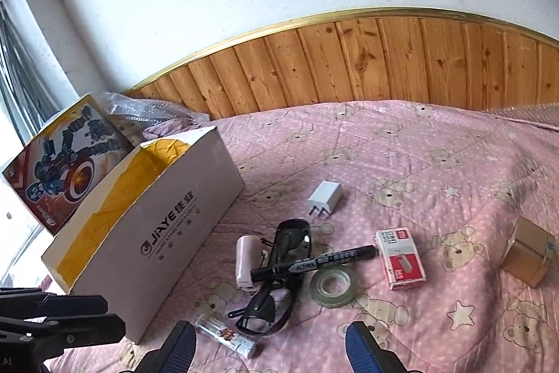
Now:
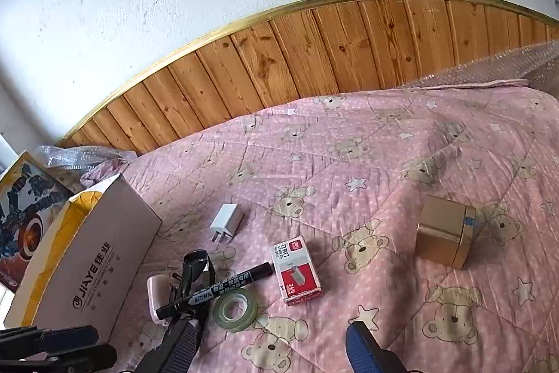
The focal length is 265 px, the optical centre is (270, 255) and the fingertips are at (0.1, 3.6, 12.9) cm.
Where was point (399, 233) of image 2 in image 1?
[491, 244]
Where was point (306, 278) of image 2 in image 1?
[413, 267]
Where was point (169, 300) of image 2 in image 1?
[260, 264]
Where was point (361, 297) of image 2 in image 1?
[458, 294]
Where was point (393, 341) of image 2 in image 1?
[483, 338]
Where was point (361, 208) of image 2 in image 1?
[457, 215]
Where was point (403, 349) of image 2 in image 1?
[487, 347]
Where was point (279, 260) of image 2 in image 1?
[387, 245]
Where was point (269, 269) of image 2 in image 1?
[372, 253]
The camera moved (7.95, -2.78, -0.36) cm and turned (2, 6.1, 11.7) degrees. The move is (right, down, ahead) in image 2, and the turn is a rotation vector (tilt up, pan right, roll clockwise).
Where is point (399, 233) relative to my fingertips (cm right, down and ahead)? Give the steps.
In image 1: (491, 244)
Lens distortion: too large to triangulate
Depth by eye ~ 23.7 cm
Right of the camera ~ 12.7 cm
Down from the camera ~ -2.1 cm
Offset = (right, down, depth) - fingertips = (12.7, -2.1, 23.7) - (0.1, 3.6, 12.9) = (12.6, -5.7, 10.8) cm
If I closed now, would that point be between the fingertips? no
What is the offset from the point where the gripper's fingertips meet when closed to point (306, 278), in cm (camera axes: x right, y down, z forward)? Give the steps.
In image 1: (413, 267)
Lens distortion: too large to triangulate
Depth by eye ~ 24.8 cm
Right of the camera = (x - centre x) * depth / focal length = (306 - 270) * 24.8 / 265 = 3.4 cm
Down from the camera = (y - centre y) * depth / focal length = (278 - 255) * 24.8 / 265 = 2.2 cm
Offset = (right, down, depth) - fingertips = (3.4, 2.2, 24.8) - (0.1, 3.6, 12.9) = (3.3, -1.4, 11.9) cm
If I closed now, would that point be between the fingertips? no
